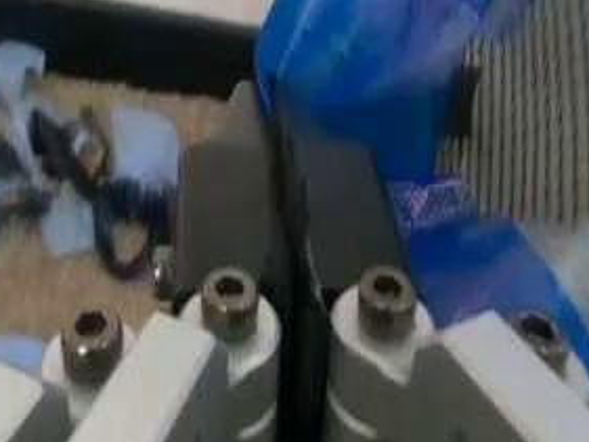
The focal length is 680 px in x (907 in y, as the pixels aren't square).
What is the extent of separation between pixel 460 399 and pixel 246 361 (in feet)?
0.083

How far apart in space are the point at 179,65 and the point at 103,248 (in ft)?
0.451

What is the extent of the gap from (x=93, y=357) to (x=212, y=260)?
20 millimetres

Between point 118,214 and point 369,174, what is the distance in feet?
1.045

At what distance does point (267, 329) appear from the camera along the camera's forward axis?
0.089 metres

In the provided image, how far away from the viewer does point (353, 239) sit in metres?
0.099

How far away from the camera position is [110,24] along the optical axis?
17.86 inches

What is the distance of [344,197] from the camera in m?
0.106

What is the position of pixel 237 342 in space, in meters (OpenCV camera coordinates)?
(-0.007, 0.011, 0.087)

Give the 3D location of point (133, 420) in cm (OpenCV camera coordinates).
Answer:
(-1.6, 1.5, 6.8)

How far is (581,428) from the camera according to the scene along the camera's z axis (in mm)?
69

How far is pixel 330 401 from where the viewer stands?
91 mm

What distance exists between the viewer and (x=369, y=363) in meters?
0.084

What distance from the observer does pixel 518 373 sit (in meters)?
0.073

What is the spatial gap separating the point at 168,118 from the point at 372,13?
373 millimetres

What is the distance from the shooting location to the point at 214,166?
11.3 centimetres

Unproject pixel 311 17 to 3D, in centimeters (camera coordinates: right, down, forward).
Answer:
(0.3, -2.9, 12.7)
